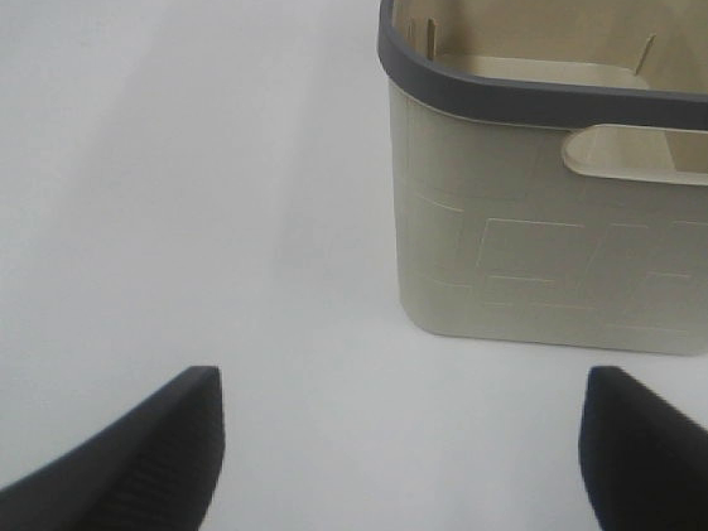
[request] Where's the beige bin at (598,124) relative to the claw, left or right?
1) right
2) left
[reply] 1
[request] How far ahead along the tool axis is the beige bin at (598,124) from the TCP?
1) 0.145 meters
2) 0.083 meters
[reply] 1
